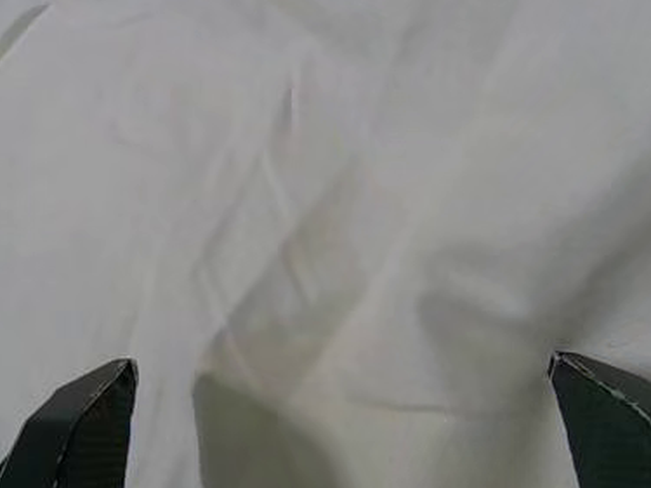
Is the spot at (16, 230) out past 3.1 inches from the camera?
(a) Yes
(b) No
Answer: a
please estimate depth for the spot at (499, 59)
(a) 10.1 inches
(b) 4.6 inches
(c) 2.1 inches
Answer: b
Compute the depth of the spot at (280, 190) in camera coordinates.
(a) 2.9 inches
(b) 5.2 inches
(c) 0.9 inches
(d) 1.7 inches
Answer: b
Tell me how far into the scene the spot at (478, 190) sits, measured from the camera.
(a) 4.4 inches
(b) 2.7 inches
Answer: a
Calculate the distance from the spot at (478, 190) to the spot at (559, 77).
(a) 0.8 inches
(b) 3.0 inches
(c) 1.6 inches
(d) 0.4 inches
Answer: a
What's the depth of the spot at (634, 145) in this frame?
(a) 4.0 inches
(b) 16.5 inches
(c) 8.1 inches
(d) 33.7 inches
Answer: a
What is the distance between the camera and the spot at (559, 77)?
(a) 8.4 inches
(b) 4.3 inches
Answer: b
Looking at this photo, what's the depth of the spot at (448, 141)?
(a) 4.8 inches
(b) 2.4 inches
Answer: a
